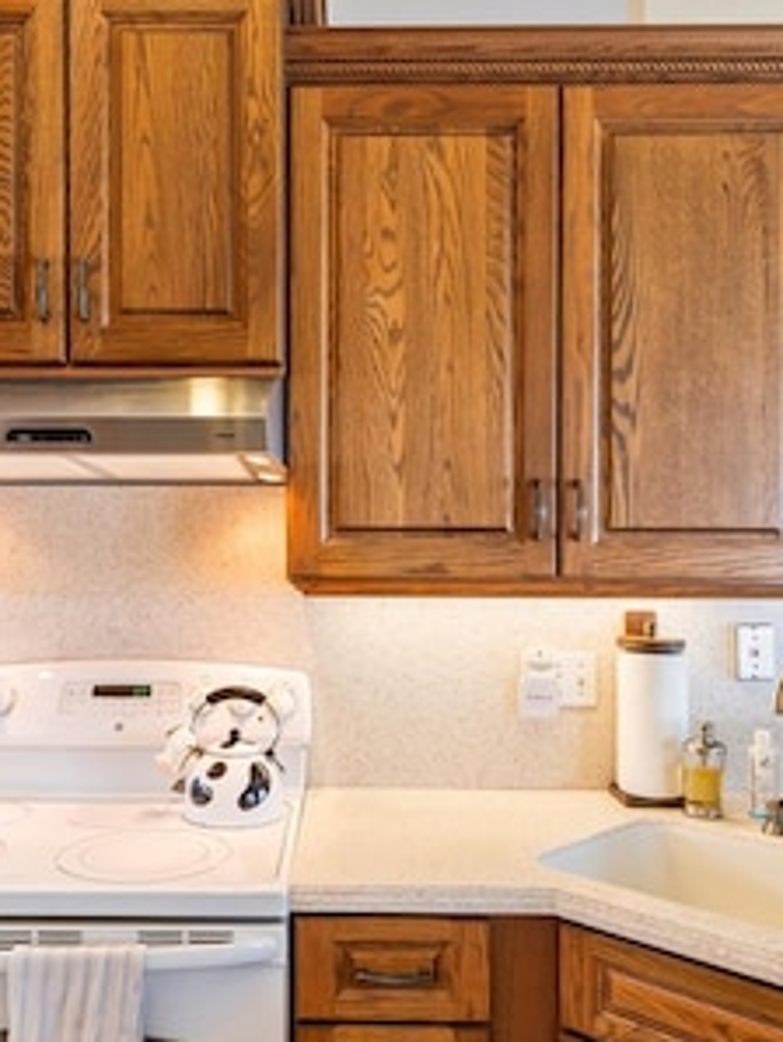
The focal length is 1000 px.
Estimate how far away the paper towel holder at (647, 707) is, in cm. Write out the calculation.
Edge pixels: (653, 611), (651, 806)
Actual size ≈ 37.1 cm
Size in the image = √((653 - 651)² + (806 - 611)²) = 195 px
Depth = focal length · actual size / size in the image = 1000 · 37.1 / 195 = 190.3 cm
